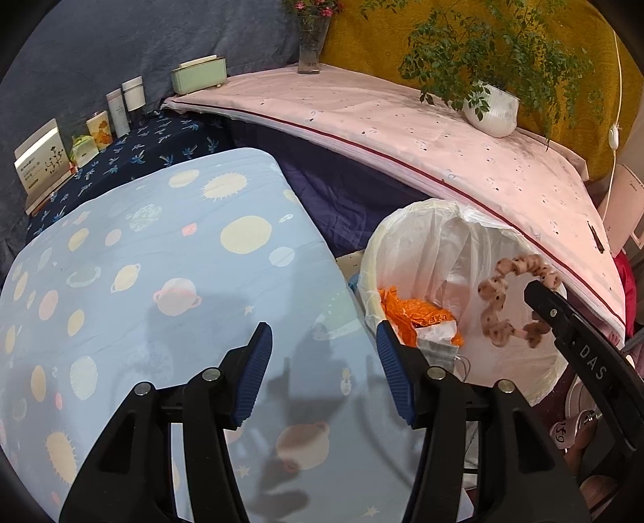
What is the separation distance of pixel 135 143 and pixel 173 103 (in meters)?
0.215

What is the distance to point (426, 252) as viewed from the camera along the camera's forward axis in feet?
1.064

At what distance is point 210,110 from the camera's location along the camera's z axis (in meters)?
0.517

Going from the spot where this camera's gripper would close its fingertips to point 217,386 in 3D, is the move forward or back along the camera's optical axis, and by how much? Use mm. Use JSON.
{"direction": "back", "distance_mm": 61}

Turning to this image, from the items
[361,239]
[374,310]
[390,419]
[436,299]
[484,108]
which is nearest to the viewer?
[390,419]

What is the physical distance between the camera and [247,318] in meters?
0.189

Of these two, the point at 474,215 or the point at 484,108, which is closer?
the point at 474,215

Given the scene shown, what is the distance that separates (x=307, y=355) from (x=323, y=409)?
4.2 cm

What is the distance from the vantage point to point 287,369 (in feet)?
0.541

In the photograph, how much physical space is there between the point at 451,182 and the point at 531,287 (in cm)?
19.8

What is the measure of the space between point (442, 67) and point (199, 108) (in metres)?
0.639

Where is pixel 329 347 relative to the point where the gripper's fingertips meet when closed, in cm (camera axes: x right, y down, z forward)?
(0.6, 3.0, 4.6)

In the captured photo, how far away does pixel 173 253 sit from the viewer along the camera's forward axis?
228mm

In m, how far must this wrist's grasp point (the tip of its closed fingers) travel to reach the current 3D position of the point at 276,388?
0.069

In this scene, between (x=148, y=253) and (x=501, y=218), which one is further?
(x=501, y=218)

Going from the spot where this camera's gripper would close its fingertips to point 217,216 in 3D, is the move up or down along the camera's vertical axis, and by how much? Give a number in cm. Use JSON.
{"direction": "up", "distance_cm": 8.6}

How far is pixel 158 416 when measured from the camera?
0.185 ft

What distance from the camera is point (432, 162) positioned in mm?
302

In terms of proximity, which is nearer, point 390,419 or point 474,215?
point 390,419

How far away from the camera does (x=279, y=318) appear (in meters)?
0.190

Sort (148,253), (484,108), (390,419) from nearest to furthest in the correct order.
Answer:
(390,419), (148,253), (484,108)

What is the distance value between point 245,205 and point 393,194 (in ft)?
1.118

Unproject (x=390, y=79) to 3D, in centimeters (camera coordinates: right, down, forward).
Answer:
(28.5, -76.3, 81.1)

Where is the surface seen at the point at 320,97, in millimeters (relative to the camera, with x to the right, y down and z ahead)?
(-4, -399, 512)

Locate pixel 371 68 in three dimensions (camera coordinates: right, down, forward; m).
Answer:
(0.212, -0.840, 0.823)

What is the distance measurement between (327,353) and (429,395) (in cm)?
11.3

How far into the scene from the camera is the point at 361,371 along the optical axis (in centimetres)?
16.5
